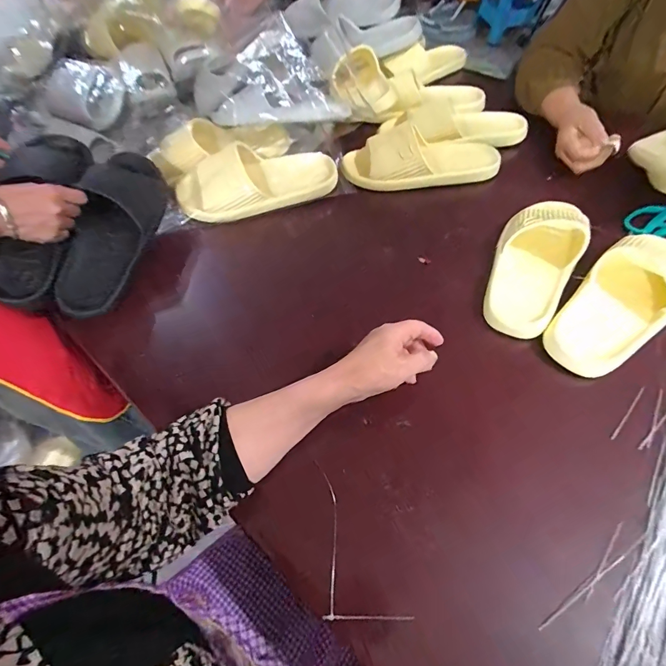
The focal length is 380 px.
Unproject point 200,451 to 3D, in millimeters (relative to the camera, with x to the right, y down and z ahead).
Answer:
(-119, 106, 338)

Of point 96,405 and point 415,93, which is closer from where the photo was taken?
point 96,405

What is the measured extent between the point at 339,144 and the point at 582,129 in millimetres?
422

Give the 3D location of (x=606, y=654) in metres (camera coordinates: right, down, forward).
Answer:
(0.218, 0.255, 0.301)

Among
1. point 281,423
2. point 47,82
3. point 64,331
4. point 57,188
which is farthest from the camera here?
point 47,82

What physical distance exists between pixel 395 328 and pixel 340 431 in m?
0.14

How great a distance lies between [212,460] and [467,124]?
721 millimetres

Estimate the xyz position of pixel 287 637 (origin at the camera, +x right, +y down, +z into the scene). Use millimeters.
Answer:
(-60, 403, 501)

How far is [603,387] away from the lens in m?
0.43

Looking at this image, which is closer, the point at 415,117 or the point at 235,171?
the point at 235,171

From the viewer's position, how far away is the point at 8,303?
510mm

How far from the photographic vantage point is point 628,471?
0.38 metres

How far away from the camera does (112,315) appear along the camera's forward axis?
584 mm

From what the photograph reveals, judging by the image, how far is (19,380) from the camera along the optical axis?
60.5 centimetres

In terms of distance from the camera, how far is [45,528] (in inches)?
9.42

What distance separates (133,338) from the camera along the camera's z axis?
2.114ft

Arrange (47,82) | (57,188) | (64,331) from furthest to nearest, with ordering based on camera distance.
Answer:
(47,82), (64,331), (57,188)

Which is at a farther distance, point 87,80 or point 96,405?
point 96,405

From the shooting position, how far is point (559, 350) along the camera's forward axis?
449mm

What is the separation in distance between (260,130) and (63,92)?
322 mm

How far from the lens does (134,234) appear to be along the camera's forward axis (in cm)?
56.8

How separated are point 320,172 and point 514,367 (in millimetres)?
422

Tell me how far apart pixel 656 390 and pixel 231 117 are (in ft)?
2.39
